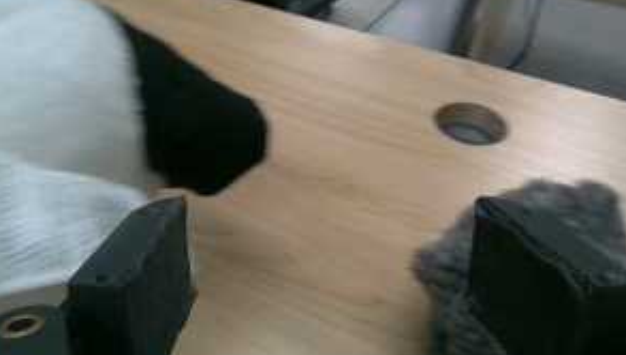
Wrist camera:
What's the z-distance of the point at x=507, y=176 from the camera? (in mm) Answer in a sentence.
The point at x=507, y=176 appears at a camera distance of 285 millimetres.
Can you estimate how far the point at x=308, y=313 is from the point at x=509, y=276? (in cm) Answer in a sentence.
The point at x=509, y=276 and the point at x=308, y=313 are 13.9 centimetres apart.
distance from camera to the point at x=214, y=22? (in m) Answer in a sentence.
From the lens, the point at x=214, y=22 is about 0.427 metres away.
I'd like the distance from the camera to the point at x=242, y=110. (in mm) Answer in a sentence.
The point at x=242, y=110 is at a depth of 179 millimetres.
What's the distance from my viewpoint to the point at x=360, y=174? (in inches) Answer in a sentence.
The depth of the point at x=360, y=174 is 11.1 inches.
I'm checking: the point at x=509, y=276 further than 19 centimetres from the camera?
No.
